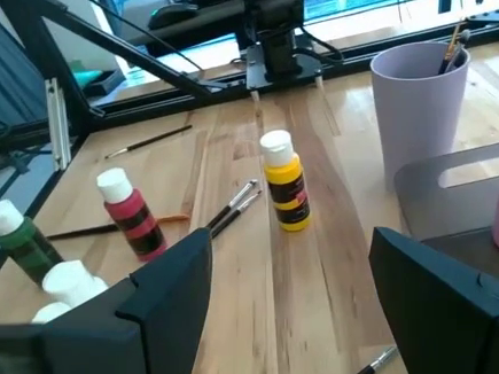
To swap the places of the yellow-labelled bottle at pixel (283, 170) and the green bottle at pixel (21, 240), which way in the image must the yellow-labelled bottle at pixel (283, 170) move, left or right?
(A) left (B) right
(A) left
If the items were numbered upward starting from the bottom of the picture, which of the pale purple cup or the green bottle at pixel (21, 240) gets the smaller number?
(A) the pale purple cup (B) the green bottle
(B) the green bottle
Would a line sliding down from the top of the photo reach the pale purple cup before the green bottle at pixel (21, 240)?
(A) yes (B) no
(A) yes
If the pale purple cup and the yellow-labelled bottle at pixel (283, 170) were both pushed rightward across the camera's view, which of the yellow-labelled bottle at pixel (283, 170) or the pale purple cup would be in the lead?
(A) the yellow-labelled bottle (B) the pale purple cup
(B) the pale purple cup
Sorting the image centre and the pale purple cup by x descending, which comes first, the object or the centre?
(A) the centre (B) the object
(B) the object
